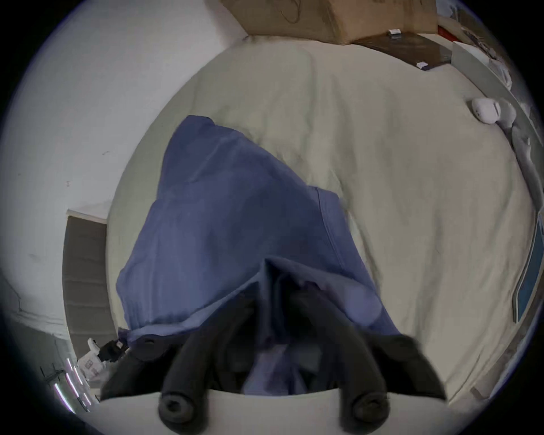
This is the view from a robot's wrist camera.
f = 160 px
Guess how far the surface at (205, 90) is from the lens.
324 millimetres

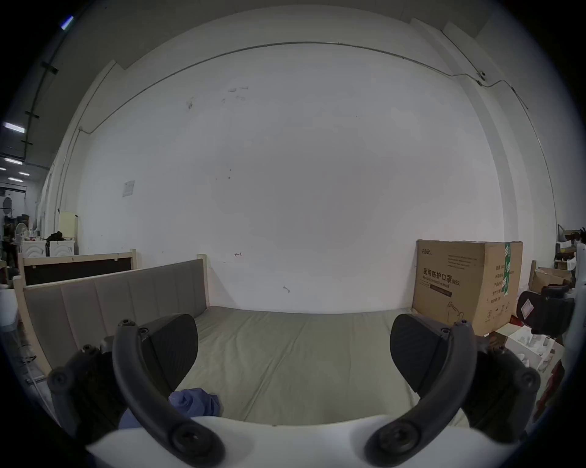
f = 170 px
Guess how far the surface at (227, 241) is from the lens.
1145 millimetres

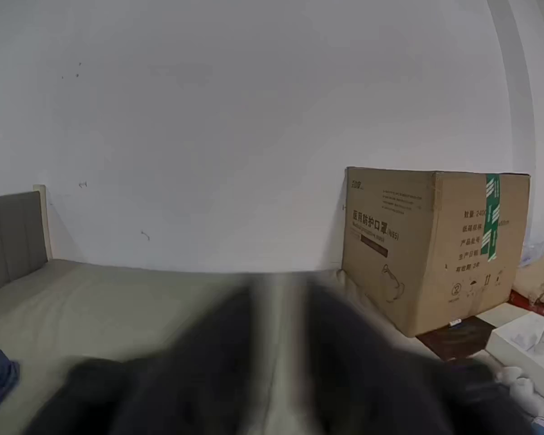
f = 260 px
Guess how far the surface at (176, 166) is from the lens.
1054 millimetres

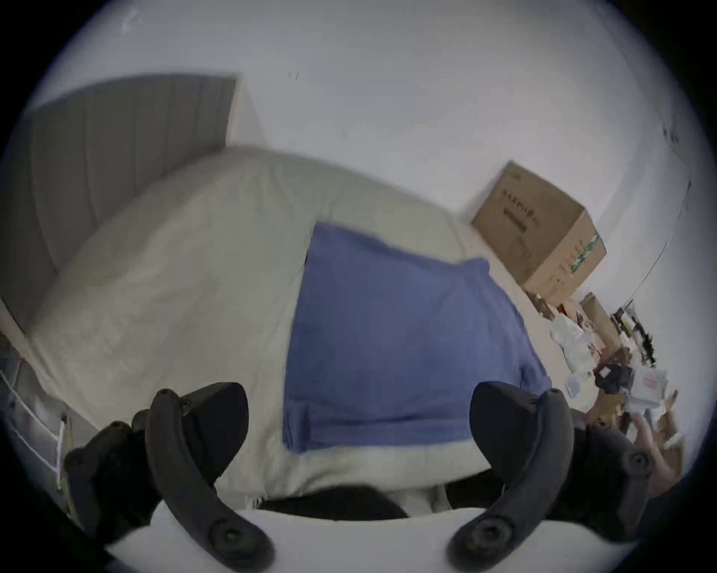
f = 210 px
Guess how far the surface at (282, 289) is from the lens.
334 millimetres

